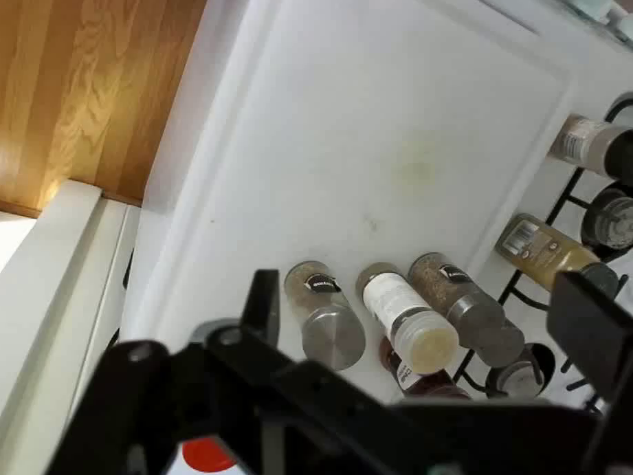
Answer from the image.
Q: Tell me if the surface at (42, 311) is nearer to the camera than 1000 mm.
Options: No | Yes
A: Yes
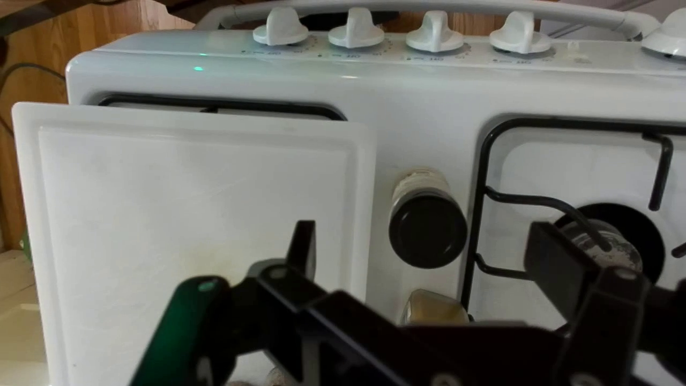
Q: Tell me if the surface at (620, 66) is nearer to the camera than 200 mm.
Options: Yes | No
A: No
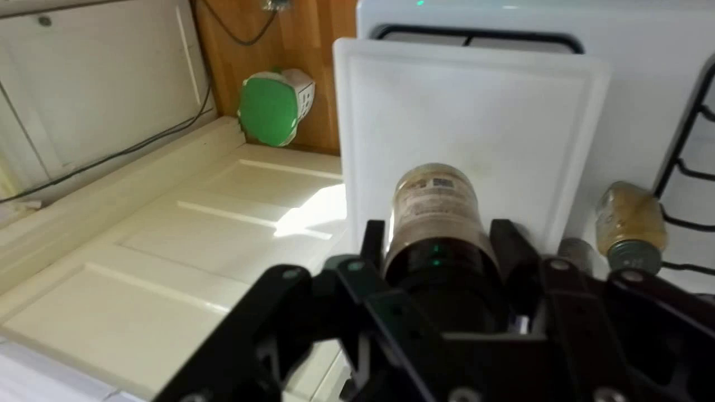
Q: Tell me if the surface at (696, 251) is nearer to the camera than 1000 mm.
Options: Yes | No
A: Yes
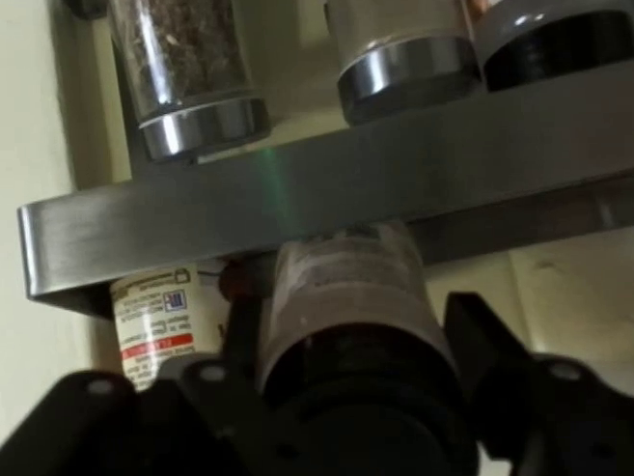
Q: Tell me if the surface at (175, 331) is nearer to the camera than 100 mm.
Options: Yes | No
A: No
